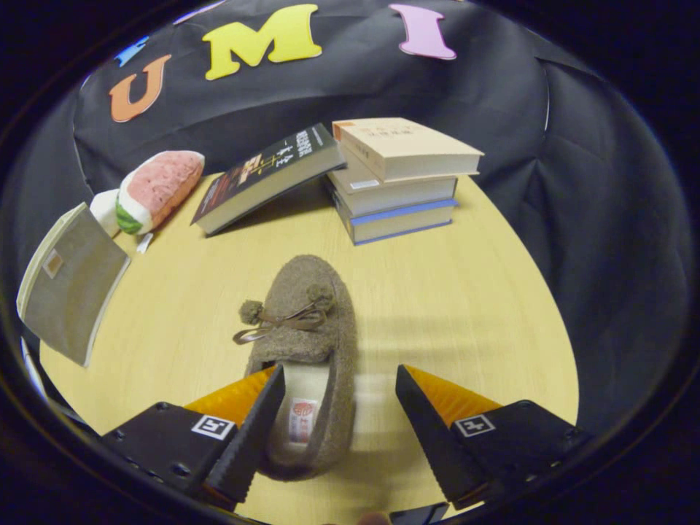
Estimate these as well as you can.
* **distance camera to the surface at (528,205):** 22.6 in
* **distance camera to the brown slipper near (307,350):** 6.0 in
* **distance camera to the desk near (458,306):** 9.1 in
